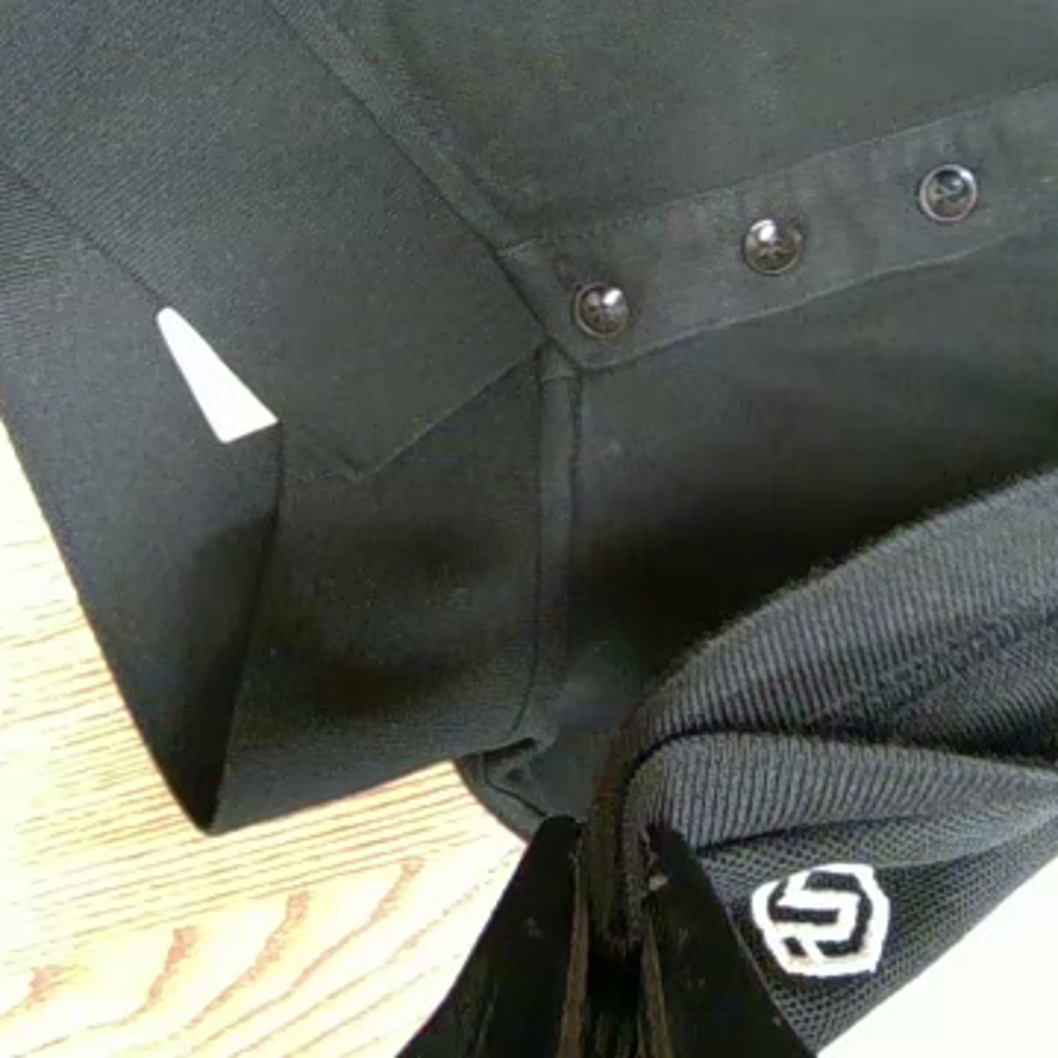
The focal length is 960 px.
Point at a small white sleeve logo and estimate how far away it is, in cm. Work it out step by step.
Position in the image: (233, 409)
Edges: (161, 335), (251, 432)
Span in pixels = √((251 − 161)² + (432 − 335)²) = 132 px
Actual span ≈ 2.7 cm
Depth = focal length × actual span / span in pixels = 960 × 2.7 / 132 = 19.6 cm
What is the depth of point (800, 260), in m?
0.199
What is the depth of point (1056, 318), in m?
0.204
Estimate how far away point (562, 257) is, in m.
0.199
